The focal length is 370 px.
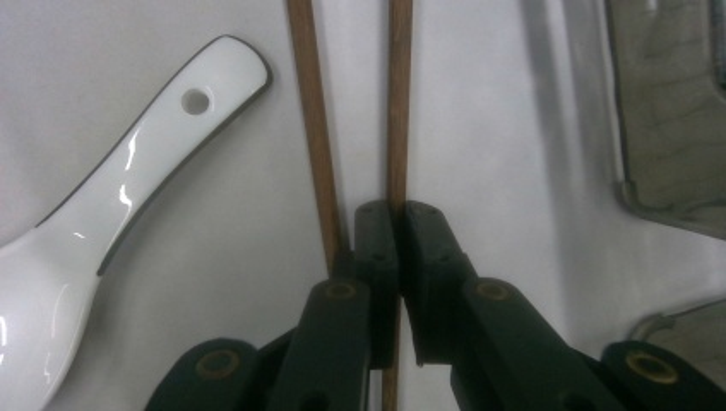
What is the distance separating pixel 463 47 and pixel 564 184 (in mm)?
51

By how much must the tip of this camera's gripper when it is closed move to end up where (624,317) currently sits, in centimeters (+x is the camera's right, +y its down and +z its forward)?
(7.9, 2.9, 1.1)

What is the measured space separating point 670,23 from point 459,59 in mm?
48

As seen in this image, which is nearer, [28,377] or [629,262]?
[28,377]

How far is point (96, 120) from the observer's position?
0.098 meters

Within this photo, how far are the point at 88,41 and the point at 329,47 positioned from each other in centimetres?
6.1

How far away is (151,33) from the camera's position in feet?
0.312

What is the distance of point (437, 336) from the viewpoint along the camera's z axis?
0.247 feet

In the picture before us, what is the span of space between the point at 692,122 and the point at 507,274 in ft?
0.198

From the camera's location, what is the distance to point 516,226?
0.375 feet

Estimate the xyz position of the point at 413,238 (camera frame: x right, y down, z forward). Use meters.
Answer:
(0.011, 0.007, 0.083)

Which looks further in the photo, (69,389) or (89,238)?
(69,389)

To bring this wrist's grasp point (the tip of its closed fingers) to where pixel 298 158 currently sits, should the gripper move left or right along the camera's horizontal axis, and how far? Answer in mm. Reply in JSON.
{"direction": "left", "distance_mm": 27}

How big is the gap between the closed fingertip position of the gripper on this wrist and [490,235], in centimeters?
3.1

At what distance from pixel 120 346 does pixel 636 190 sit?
15.9 cm

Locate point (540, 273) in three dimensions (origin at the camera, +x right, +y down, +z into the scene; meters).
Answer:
(0.057, 0.021, 0.118)

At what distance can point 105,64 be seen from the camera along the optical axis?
95 mm

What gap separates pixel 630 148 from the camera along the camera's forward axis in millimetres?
106

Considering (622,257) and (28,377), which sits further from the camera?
(622,257)

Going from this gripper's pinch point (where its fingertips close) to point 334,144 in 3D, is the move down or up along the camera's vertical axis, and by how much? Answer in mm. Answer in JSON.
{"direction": "up", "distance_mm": 26}

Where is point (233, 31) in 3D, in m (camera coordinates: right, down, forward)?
(-0.034, -0.046, 0.097)

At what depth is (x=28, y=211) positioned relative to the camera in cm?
10.0

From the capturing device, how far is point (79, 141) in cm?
9.8

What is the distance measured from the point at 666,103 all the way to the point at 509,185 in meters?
0.042

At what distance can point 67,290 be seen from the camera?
0.093 metres
